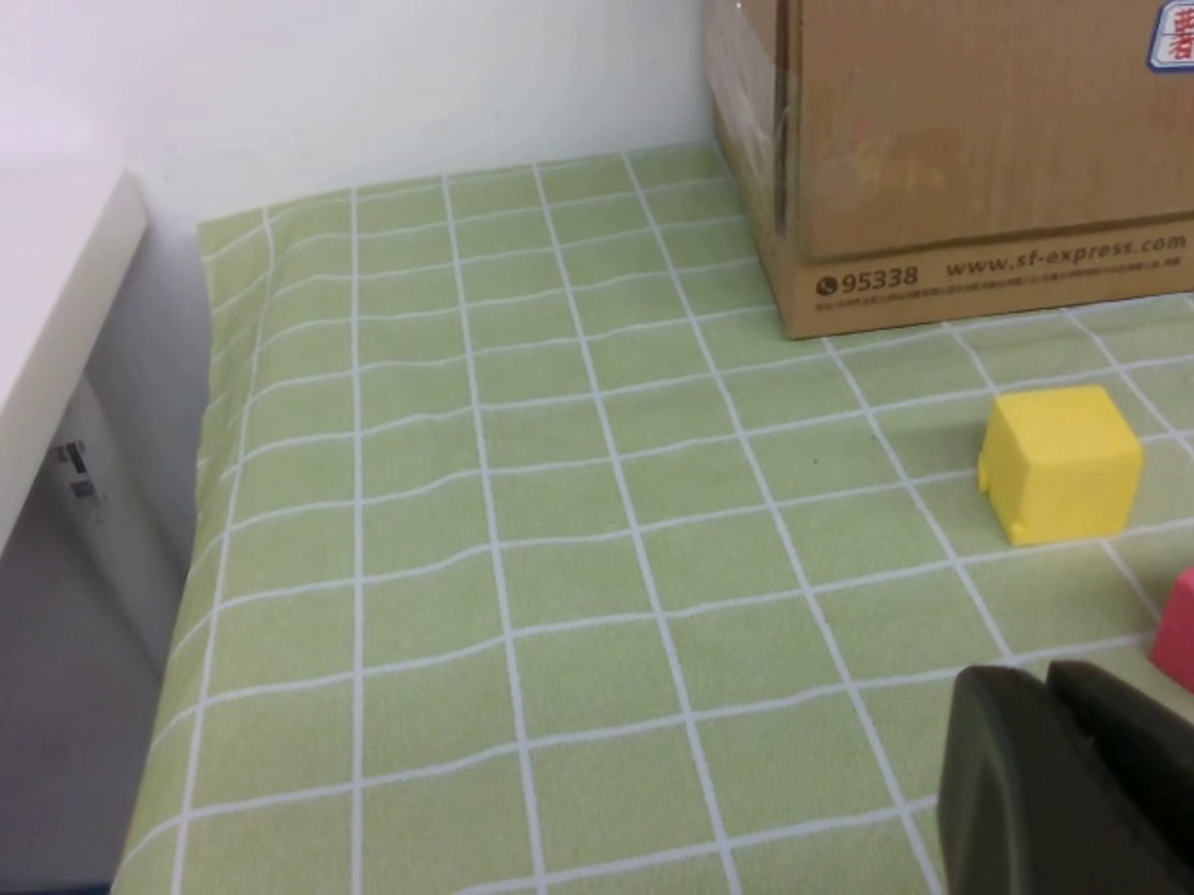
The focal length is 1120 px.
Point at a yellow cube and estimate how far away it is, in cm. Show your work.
Location: (1060, 463)
Edge pixels: (979, 473), (1144, 454)
Size in pixels = √((1144 - 979)² + (473 - 454)²) = 166 px
Real size ≈ 5.1 cm
Distance from the camera = focal length × real size / size in pixels = 1120 × 5.1 / 166 = 34.4 cm
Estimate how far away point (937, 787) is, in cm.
29.6
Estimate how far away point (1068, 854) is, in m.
0.077
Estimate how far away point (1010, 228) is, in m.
0.422
